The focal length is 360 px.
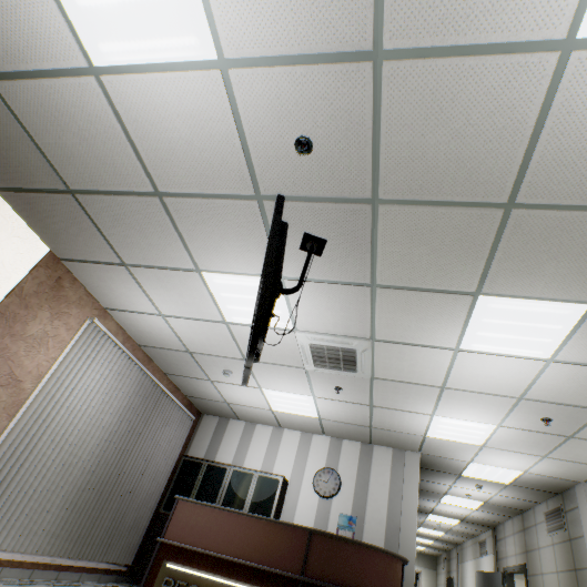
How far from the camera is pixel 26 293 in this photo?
4.40m

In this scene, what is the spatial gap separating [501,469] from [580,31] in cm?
736

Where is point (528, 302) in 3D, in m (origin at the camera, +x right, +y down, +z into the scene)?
(2.25, 0.09, 3.24)

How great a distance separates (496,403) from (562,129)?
12.7 feet

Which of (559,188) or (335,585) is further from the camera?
(335,585)

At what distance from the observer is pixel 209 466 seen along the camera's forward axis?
704cm

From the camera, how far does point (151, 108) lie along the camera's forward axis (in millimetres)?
2831

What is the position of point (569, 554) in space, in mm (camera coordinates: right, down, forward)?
(5361, 5063, 6208)

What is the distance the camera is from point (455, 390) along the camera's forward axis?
4774 mm

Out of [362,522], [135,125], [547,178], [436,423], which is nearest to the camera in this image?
[547,178]

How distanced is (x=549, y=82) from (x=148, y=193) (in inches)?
126

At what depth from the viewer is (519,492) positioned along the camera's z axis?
736 cm

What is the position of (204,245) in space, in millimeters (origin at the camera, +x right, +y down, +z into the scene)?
(-918, -486, 3849)

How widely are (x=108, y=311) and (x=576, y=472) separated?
839 centimetres

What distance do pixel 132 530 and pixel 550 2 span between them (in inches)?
325

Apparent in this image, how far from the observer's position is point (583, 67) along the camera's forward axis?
192cm

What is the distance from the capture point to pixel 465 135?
7.67 feet

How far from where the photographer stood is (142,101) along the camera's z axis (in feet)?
9.22

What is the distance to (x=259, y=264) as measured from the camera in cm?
385

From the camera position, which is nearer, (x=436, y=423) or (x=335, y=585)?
(x=335, y=585)

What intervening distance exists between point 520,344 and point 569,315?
0.62 meters

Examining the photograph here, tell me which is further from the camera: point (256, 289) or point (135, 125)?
point (256, 289)

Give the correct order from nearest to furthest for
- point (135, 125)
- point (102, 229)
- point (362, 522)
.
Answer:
point (135, 125) → point (102, 229) → point (362, 522)
